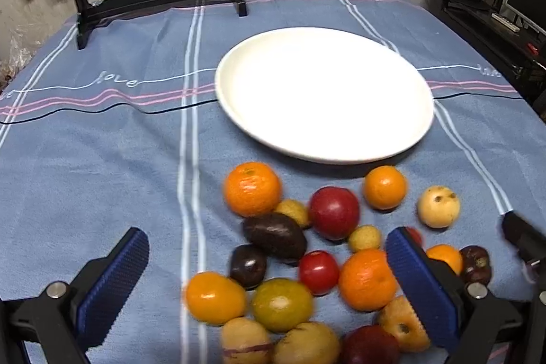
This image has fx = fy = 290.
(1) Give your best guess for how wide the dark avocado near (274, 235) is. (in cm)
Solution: 3
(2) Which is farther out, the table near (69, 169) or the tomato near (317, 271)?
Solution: table
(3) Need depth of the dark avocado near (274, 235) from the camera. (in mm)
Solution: 187
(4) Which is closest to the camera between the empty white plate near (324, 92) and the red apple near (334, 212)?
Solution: red apple
